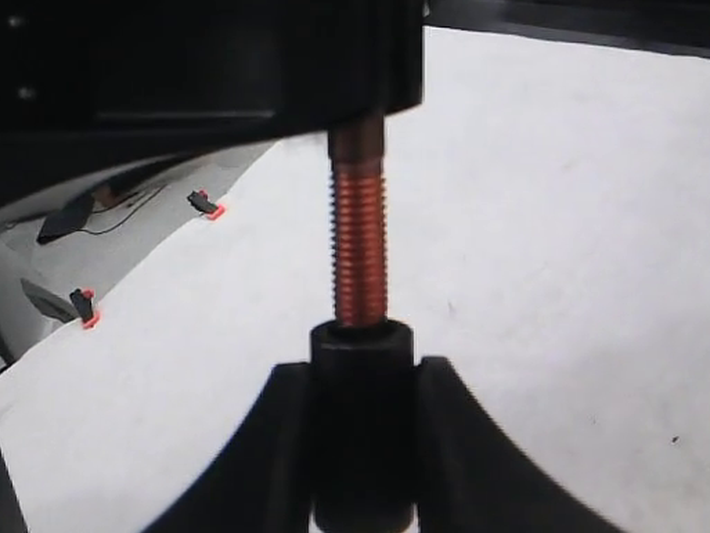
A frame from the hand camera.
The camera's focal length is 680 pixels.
**Check whether the distance from the camera to the black sleeve at (361, 440) is below 50 mm.**
no

**Tell me which of the spot at pixel (683, 303) and the spot at pixel (176, 133) sits nearer to the lens.**
The spot at pixel (176, 133), it seems.

**Depth check: is the spot at pixel (674, 332) in front of the spot at pixel (128, 33) from the camera's point of view?**
no

**Tell me: the spot at pixel (500, 371) or the spot at pixel (7, 458), which is nearer the camera?**
The spot at pixel (500, 371), I think.

**Need depth of the spot at pixel (184, 434) from the camera. [millimetres] No need to be exact.**
474 mm or so.

